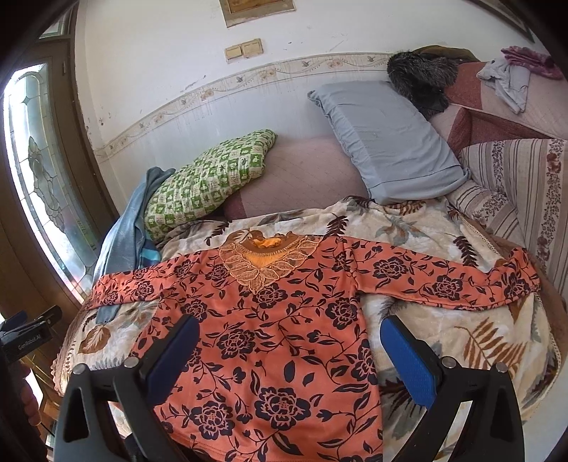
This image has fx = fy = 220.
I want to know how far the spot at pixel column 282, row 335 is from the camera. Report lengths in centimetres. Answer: 35.4 cm
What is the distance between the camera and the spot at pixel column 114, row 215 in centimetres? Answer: 106.3 cm
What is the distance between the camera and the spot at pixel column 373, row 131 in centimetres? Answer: 58.0 cm
